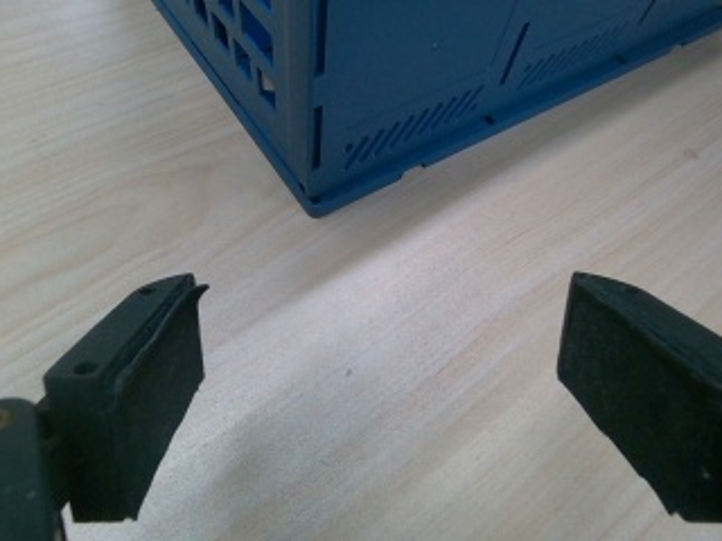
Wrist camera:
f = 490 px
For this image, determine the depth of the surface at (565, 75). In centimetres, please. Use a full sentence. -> The depth of the surface at (565, 75) is 21.5 centimetres.
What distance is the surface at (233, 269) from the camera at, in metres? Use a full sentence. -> The z-distance from the camera to the surface at (233, 269) is 0.160 metres.
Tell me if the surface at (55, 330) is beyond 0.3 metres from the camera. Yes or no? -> No.
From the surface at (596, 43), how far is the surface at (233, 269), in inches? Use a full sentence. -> Taking depth into account, the surface at (596, 43) and the surface at (233, 269) are 6.9 inches apart.
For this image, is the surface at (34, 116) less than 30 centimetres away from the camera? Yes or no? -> Yes.
